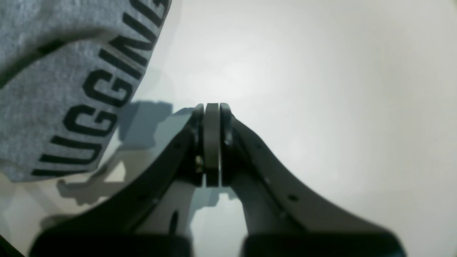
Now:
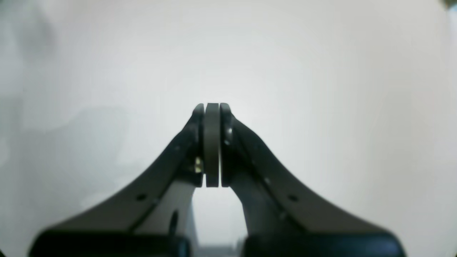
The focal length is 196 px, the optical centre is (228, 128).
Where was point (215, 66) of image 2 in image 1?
out of view
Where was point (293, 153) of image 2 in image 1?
[331, 141]
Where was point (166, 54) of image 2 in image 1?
out of view
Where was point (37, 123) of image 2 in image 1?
out of view
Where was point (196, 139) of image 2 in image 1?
on the gripper
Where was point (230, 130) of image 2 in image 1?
on the gripper
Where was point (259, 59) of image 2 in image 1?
out of view
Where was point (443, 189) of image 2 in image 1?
out of view
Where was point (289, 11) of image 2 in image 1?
out of view
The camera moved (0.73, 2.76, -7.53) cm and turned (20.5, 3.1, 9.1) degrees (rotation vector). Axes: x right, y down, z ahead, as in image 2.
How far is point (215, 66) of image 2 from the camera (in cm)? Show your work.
In image 1: out of view, so can't triangulate
Depth by eye ~ 23.2 cm
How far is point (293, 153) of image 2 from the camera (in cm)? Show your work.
In image 1: (331, 141)
Lens distortion: small
Corrected for the turn = (331, 141) rotated by (-20.5, -3.1, -9.1) degrees = (332, 197)
Disparity in y = 197 - 153 = 44 px
Pixels from centre = 197 - 128 = 69 px
Depth = (focal length * move down - pixels from centre * move ahead) / disparity = (196 * 2.76 - 69 * (-7.53)) / 44 = (540.96 - (-519.57)) / 44 = 1060.53 / 44 = 24.1 cm
